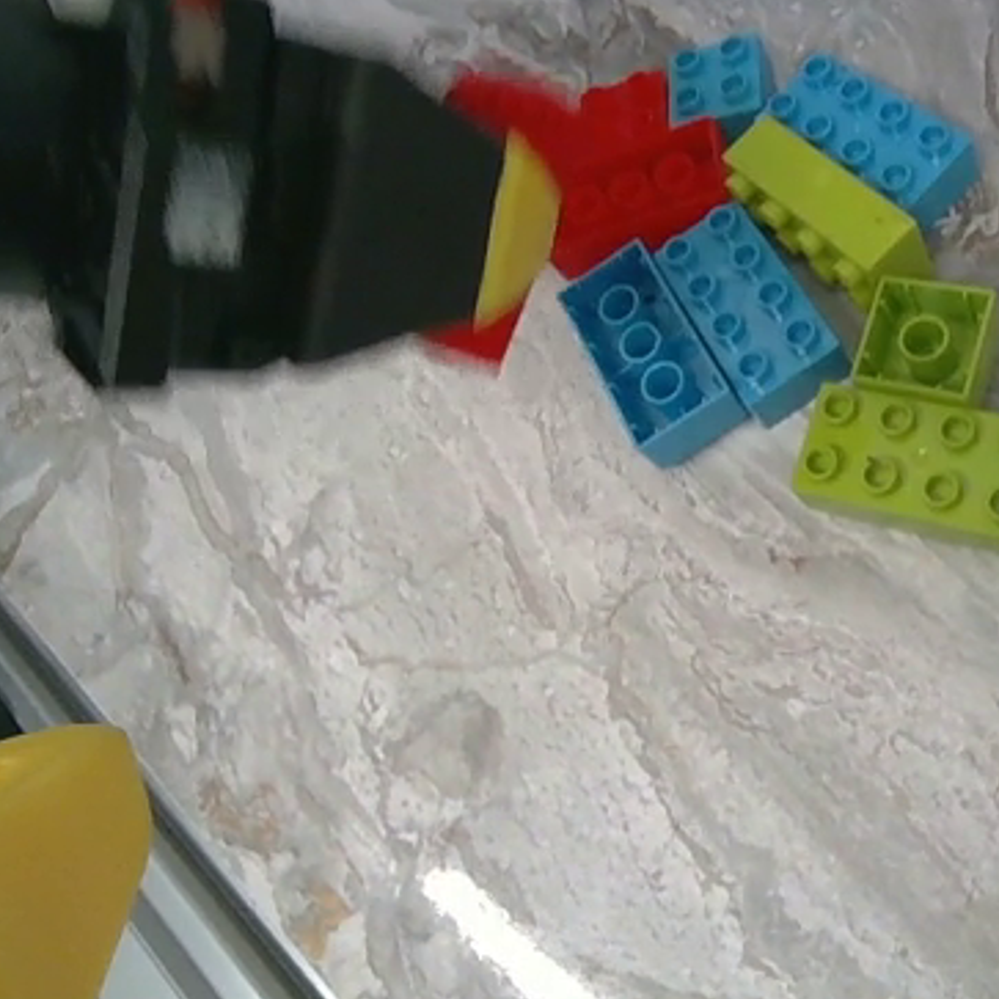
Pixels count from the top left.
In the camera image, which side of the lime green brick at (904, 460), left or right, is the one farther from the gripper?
Right
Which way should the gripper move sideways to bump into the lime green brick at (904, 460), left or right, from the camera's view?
Right
